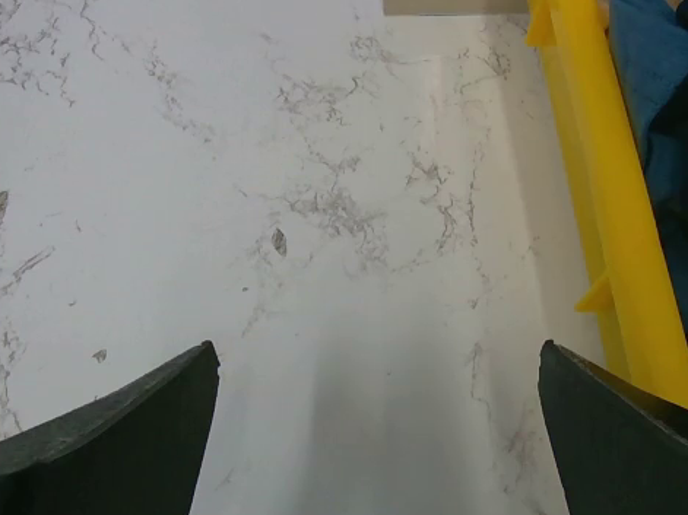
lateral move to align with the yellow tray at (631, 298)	right: 2.6 in
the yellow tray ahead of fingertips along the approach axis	0.4 in
